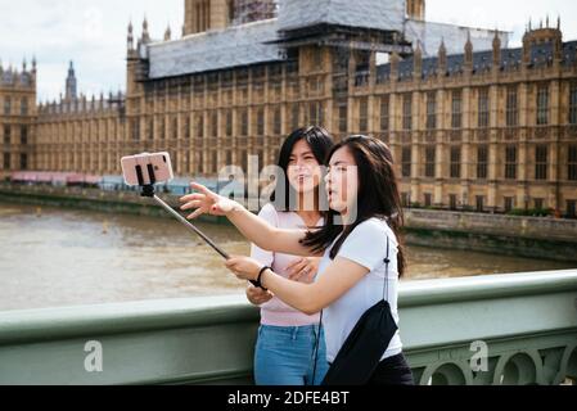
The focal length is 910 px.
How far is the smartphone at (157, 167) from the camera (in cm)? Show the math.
Opposite edges: (121, 171), (171, 164)
True size parallel to the image plane ≈ 11.9 cm
Size in the image = √((171 − 121)² + (171 − 164)²) = 50 px
Distance from the camera = focal length × true size ÷ size in the image = 910 × 11.9 ÷ 50 = 216.6 cm
